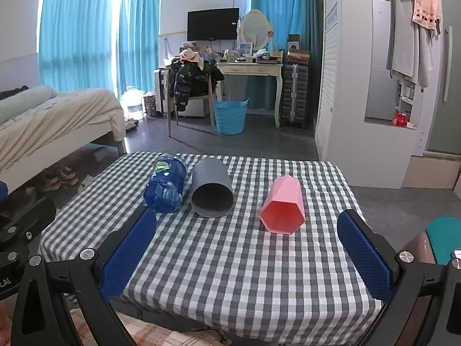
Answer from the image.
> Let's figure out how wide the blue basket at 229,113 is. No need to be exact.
about 12 in
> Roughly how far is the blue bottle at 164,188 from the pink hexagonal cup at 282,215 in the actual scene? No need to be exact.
about 7 in
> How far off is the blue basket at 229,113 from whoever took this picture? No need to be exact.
about 82 in
